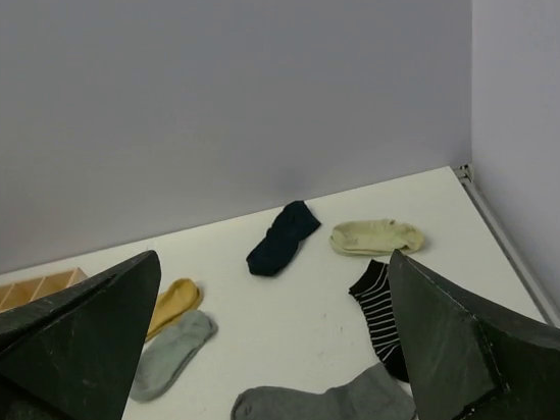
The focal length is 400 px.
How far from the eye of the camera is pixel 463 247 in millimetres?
641

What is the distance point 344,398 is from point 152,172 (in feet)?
1.784

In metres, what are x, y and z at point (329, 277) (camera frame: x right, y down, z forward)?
(0.084, 0.115, 0.675)

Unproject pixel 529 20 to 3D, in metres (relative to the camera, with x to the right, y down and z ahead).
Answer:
(0.295, -0.223, 0.464)

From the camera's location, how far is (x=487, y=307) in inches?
3.63

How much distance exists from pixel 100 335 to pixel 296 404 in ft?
1.598

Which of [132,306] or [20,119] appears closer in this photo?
[132,306]

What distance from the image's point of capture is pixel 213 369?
60.8 cm

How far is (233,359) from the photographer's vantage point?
61.2cm

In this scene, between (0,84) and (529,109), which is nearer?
(529,109)

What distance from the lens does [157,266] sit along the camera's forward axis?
0.150m

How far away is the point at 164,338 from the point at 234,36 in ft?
1.649

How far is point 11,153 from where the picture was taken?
0.766m

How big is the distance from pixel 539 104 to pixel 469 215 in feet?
0.805

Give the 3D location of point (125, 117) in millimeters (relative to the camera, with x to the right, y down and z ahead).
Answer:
(-276, -165, 720)

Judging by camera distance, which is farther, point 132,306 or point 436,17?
point 436,17

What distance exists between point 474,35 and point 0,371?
73.1 cm

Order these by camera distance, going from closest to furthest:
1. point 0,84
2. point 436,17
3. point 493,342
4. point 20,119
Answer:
point 493,342 → point 436,17 → point 0,84 → point 20,119

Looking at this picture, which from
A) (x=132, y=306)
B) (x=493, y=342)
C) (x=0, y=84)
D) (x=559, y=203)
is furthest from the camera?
(x=0, y=84)

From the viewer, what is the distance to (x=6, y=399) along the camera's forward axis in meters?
0.071

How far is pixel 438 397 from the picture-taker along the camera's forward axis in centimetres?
9.9

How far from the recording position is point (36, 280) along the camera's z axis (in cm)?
83.4

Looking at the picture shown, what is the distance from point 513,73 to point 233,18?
41.1 cm
